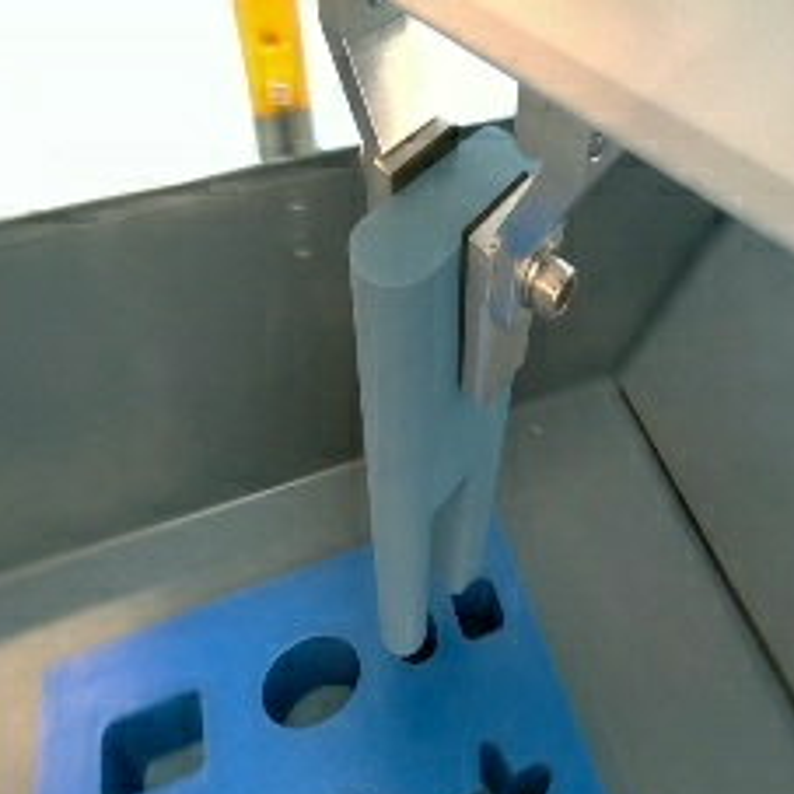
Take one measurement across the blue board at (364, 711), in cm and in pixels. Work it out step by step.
True size: about 23.5 cm
Endpoints: (43, 711), (568, 711)
Size in the image = 568 - 43 = 525 px
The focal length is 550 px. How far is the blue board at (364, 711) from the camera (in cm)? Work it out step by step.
Depth = focal length * true size / size in the image = 550 * 23.5 / 525 = 24.6 cm
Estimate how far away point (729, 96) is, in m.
0.063
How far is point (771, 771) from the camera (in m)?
0.285
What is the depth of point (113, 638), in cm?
31.0
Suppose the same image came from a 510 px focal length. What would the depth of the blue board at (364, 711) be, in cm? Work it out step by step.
Depth = focal length * true size / size in the image = 510 * 23.5 / 525 = 22.8 cm
